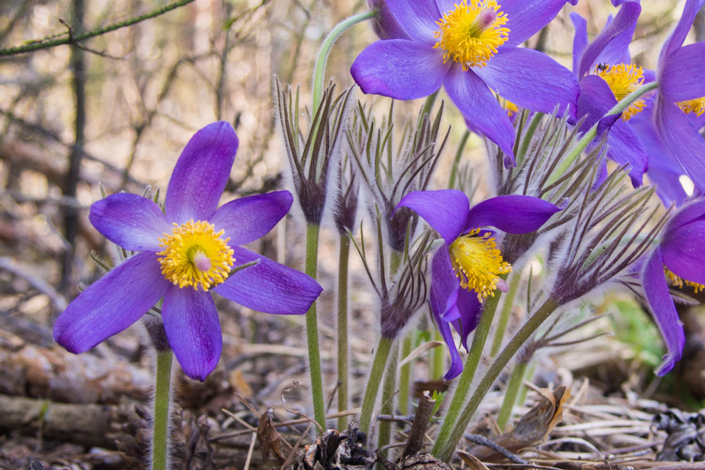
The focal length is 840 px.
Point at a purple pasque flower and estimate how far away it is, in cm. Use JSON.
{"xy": [185, 259], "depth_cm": 20.4}
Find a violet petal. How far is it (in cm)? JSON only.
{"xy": [111, 303], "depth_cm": 20.2}
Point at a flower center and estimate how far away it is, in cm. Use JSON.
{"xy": [195, 254], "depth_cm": 20.4}
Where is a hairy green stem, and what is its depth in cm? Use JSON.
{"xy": [314, 331], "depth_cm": 22.8}
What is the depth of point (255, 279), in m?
0.21
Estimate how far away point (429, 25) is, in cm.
21.8
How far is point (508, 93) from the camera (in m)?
0.21
